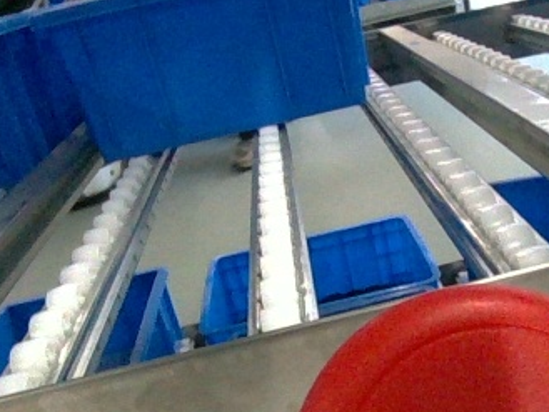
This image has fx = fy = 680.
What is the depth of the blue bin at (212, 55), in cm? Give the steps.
Actual span ~ 31.9 cm
Opposite edges: (77, 85), (359, 24)
Apparent span = sqrt((359 - 77)**2 + (85 - 24)**2) = 289 px
Depth = focal length * actual span / apparent span = 680 * 31.9 / 289 = 75.1 cm
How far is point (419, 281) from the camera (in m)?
1.318
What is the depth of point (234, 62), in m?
0.752
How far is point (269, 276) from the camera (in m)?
0.443
